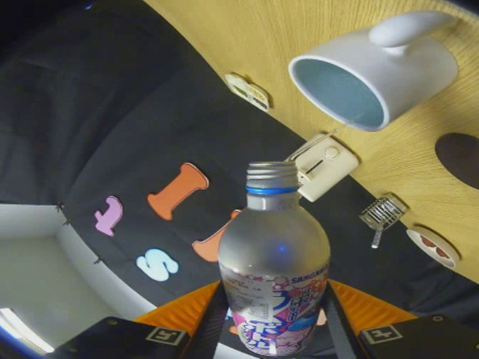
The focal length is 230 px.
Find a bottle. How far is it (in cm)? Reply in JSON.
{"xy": [272, 249], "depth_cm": 10.4}
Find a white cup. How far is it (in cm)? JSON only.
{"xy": [374, 72], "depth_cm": 7.6}
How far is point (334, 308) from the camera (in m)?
0.106
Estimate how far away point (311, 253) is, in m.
0.107
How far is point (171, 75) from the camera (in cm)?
73.0
